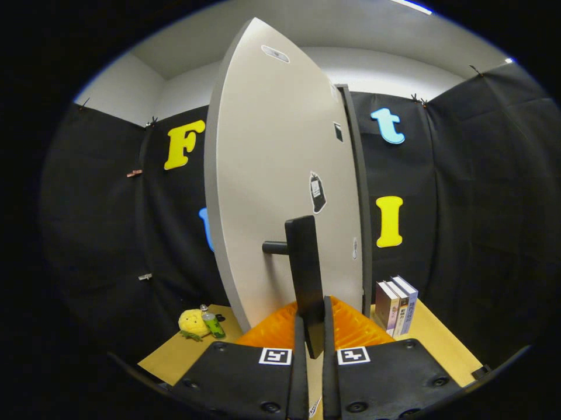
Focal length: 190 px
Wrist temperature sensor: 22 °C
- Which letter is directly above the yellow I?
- t
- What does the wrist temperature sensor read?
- 22 °C
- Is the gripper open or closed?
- The gripper is mostly closed, with its fingers around the dark handle.
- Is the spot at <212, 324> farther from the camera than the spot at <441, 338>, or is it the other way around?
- The spot at <212, 324>
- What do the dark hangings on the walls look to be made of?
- Black fabric
